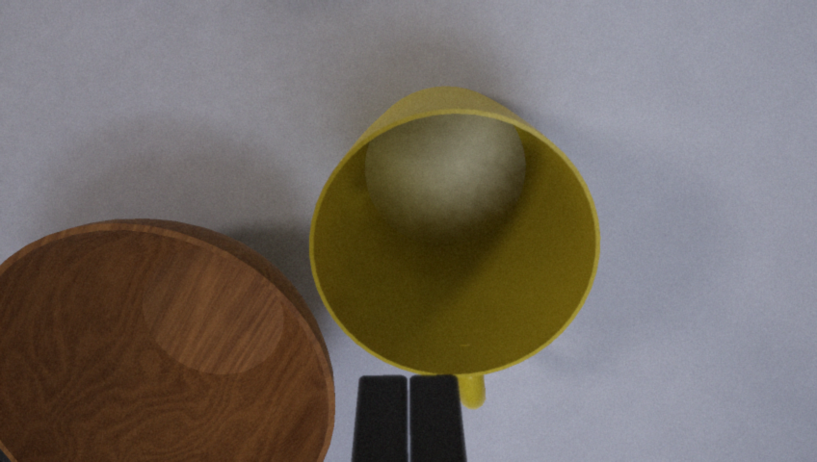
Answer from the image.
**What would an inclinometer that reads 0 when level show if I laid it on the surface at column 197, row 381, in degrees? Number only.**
53

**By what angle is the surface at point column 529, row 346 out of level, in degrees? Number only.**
88

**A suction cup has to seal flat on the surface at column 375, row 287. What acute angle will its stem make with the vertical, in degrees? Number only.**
88

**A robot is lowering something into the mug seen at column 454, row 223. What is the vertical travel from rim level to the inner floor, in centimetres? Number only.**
9.8

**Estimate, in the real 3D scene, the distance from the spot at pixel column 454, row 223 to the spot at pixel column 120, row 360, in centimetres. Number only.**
17.7

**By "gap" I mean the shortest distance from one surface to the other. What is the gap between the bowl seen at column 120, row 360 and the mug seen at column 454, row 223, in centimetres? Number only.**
2.3

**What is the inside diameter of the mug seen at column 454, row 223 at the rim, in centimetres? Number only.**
8.1

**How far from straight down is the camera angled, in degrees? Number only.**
20

